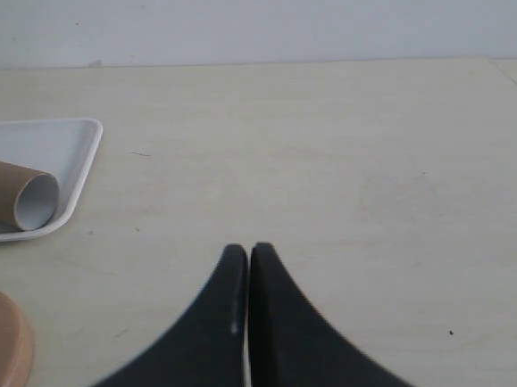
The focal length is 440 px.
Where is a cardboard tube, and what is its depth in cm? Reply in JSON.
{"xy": [18, 196], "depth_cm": 35.6}
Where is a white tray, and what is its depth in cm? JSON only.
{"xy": [60, 147], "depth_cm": 48.5}
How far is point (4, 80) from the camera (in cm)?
64.2
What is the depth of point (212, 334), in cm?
7.4
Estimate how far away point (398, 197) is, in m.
0.407
